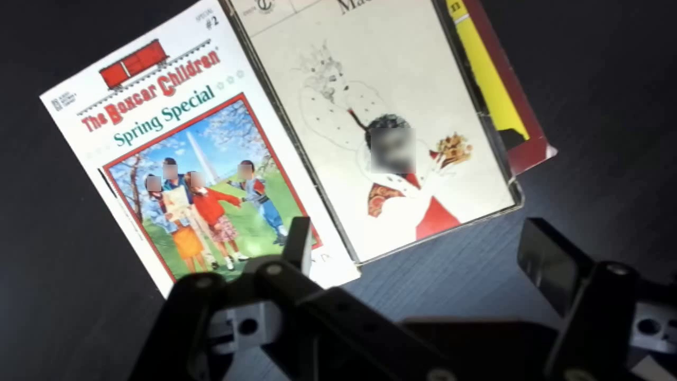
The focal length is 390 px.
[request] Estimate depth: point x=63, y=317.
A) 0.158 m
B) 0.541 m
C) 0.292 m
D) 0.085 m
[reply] C
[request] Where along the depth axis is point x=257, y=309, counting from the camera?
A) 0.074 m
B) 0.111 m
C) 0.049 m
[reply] B
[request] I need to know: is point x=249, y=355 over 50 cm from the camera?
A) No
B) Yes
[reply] A
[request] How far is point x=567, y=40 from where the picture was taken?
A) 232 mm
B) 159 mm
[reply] A
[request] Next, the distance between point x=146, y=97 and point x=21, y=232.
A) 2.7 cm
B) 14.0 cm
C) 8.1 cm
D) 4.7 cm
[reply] B
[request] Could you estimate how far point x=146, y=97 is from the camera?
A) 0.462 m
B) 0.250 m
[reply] B
